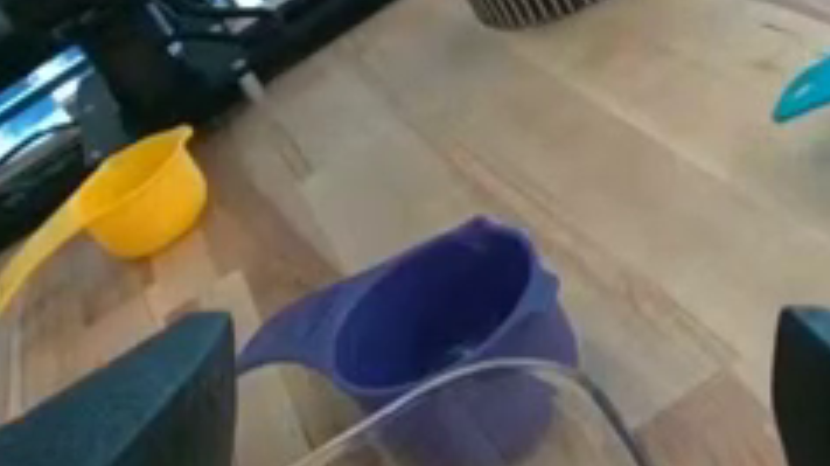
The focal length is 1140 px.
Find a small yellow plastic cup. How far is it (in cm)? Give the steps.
Pixel: (134, 204)
Opposite edges: (4, 268), (201, 169)
Span in pixels = √((201 − 4)² + (268 − 169)²) = 220 px
True span ≈ 11.7 cm
Distance = focal length × true span ÷ span in pixels = 1140 × 11.7 ÷ 220 = 60.6 cm
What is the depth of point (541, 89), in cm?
55.1
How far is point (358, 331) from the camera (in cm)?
37.9
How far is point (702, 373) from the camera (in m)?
0.343
